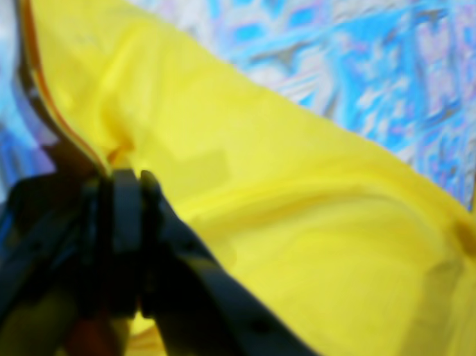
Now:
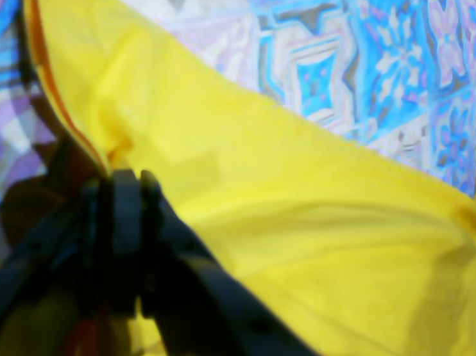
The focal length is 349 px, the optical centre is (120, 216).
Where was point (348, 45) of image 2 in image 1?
[327, 83]
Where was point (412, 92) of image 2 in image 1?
[397, 124]
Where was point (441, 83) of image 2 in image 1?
[429, 113]
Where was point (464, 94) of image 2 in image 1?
[455, 121]
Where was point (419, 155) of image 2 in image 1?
hidden
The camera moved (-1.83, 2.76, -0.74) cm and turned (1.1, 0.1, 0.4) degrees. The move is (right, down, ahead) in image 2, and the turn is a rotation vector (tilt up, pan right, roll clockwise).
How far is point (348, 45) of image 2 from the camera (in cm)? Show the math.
Match in image 1: (327, 83)
Lens distortion: small
With the camera's turn undone = (327, 83) rotated by (-1.1, -0.1, -0.4) degrees = (324, 89)
Disparity in y = 89 - 45 = 44 px
Pixels from centre = 89 - 216 = -127 px
Depth = (focal length * move down - pixels from centre * move ahead) / disparity = (349 * 2.76 - (-127) * (-0.74)) / 44 = (963.24 - 93.98) / 44 = 869.26 / 44 = 19.8 cm
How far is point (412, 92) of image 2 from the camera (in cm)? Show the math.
Match in image 1: (397, 124)
Lens distortion: small
With the camera's turn undone = (397, 124) rotated by (-1.1, -0.1, -0.4) degrees = (394, 129)
Disparity in y = 129 - 92 = 37 px
Pixels from centre = 129 - 216 = -87 px
Depth = (focal length * move down - pixels from centre * move ahead) / disparity = (349 * 2.76 - (-87) * (-0.74)) / 37 = (963.24 - 64.38) / 37 = 898.86 / 37 = 24.3 cm
